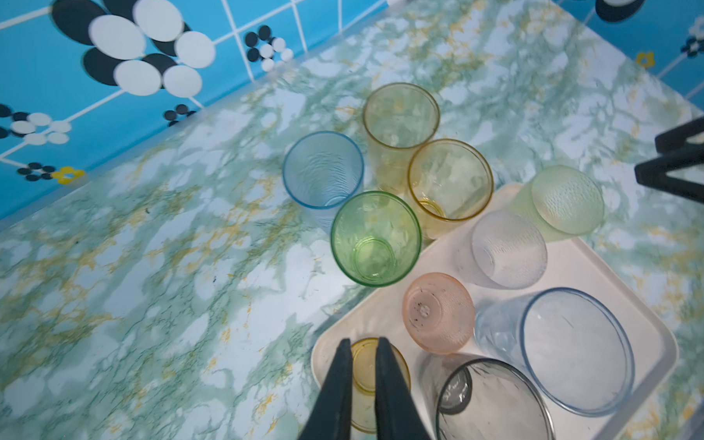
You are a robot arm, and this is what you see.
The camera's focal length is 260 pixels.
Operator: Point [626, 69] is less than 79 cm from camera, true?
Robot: yes
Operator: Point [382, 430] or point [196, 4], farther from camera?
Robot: point [196, 4]
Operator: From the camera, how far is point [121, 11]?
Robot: 33.6 cm
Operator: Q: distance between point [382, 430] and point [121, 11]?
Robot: 50.7 cm
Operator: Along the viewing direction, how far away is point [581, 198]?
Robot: 27.2 cm
